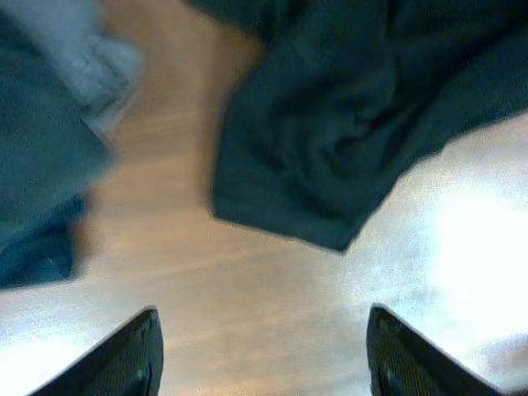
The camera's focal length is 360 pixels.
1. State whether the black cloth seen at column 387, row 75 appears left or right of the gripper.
Right
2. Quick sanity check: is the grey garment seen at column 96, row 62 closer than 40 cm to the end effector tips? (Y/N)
Y
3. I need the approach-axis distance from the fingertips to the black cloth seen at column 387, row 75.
8.6 in
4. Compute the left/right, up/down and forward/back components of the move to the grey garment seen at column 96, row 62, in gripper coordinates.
4.8 in left, 1.9 in up, 7.9 in forward
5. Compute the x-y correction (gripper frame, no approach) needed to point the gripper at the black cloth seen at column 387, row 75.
3.7 in right, 1.4 in up
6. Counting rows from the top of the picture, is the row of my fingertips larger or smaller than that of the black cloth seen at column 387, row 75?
Larger
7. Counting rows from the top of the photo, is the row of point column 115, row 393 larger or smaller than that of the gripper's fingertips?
Larger
